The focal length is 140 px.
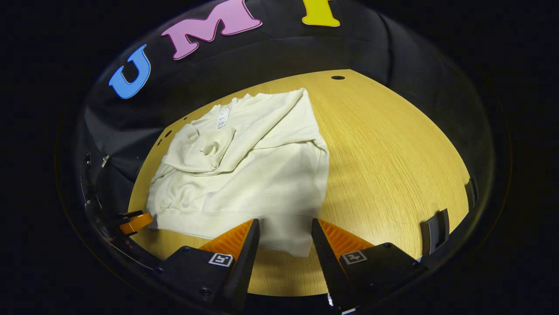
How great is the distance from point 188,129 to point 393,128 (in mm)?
538

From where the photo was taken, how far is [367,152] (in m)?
0.20

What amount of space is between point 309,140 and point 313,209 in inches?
5.31

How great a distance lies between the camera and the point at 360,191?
16.8 centimetres

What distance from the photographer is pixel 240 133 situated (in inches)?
11.91

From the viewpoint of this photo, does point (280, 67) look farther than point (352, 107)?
Yes

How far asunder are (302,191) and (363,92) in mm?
381

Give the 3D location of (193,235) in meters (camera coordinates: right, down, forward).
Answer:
(-0.155, 0.150, 0.182)

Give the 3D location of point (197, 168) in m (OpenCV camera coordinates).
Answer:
(-0.175, 0.017, 0.261)

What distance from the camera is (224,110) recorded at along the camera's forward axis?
0.45m

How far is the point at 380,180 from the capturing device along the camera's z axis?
0.550 feet

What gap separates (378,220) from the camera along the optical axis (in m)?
0.13

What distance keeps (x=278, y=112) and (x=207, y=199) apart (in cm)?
25.1

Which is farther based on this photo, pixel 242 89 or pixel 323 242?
pixel 242 89

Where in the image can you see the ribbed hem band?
[226,220]

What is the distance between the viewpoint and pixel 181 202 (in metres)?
0.23

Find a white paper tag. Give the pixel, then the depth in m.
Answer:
[223,117], 0.421 m

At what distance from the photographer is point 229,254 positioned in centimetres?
7.8

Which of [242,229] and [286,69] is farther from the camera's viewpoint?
[286,69]
